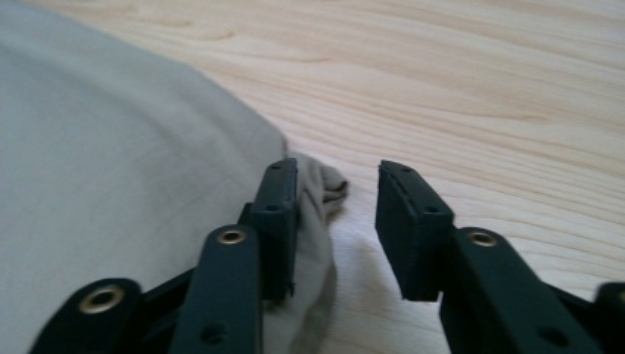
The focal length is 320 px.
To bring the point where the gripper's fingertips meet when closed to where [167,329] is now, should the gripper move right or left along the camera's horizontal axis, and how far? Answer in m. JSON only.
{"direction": "left", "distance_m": 0.036}

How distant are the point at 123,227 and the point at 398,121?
12.7 cm

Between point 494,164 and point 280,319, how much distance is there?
11.2cm

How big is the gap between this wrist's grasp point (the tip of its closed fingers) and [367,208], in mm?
24

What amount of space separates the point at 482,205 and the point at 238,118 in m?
0.12

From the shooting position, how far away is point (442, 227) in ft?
0.23

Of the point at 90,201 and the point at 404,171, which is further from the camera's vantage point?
the point at 90,201

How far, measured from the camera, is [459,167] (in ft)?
0.46

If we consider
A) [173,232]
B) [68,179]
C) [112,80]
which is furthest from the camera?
[112,80]

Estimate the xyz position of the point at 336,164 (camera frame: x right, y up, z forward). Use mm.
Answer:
(11, 5, 143)

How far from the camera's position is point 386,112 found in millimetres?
159

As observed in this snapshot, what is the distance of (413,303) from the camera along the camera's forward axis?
111 millimetres

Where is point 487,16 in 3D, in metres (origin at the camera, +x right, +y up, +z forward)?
(0.110, 0.100, 0.199)

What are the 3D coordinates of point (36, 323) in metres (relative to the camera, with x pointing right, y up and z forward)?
(-0.083, -0.045, 0.096)

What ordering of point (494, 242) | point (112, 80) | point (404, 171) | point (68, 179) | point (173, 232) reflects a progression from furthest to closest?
1. point (112, 80)
2. point (68, 179)
3. point (173, 232)
4. point (404, 171)
5. point (494, 242)

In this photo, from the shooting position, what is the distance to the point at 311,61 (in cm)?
18.2

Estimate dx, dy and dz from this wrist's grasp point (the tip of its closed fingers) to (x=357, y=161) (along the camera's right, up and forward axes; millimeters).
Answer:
(12, 13, 32)

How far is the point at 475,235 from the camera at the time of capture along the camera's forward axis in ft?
0.23

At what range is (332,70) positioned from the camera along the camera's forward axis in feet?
0.58

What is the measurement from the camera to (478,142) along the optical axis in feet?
0.48

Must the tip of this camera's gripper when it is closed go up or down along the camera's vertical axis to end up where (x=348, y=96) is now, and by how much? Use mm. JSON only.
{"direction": "up", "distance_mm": 48}

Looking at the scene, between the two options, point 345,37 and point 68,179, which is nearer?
point 68,179

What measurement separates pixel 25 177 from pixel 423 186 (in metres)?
0.17

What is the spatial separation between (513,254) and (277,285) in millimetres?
51

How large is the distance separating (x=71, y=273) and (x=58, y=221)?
0.094 feet

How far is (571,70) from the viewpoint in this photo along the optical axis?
0.17 meters
